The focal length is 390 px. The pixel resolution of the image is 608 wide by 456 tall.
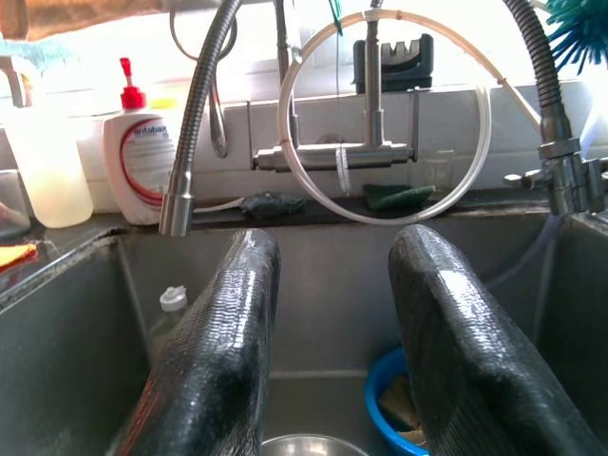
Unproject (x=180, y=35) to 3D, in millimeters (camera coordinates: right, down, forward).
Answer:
(-151, -224, 442)

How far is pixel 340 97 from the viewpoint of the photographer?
17.55 inches

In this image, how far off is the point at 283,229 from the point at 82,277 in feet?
0.72

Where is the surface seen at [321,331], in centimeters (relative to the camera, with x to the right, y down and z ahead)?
(1.8, 13.3, 47.1)

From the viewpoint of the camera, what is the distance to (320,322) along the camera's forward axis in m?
0.47

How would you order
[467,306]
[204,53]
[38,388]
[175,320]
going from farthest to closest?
[175,320] → [38,388] → [204,53] → [467,306]

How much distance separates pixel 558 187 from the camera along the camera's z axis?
26.1 cm

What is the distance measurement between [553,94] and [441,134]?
17.9 centimetres

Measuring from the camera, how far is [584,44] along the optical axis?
256 mm

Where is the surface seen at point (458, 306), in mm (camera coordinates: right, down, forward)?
(26, 14, 64)

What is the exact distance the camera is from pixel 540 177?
261 mm

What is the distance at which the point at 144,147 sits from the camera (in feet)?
1.40

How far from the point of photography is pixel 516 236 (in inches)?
16.41

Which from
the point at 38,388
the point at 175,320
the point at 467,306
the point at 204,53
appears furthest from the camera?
the point at 175,320

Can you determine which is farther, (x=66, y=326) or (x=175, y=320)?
(x=175, y=320)

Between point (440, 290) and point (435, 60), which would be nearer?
point (440, 290)

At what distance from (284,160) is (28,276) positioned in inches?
10.61

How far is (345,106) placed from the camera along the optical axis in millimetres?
447

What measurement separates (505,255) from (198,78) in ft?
1.22

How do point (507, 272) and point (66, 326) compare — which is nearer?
point (66, 326)

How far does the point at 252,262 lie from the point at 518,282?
17.54 inches

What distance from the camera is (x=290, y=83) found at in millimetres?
401

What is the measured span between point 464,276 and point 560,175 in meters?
0.24
